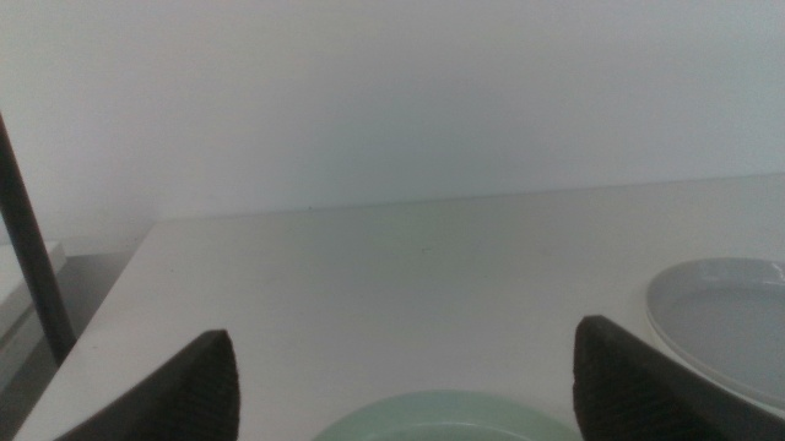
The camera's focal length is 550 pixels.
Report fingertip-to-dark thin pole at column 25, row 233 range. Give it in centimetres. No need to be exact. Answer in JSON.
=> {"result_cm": 37}
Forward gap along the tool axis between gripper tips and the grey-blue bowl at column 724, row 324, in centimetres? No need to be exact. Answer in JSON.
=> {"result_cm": 27}
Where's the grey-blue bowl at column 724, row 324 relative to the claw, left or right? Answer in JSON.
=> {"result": "right"}
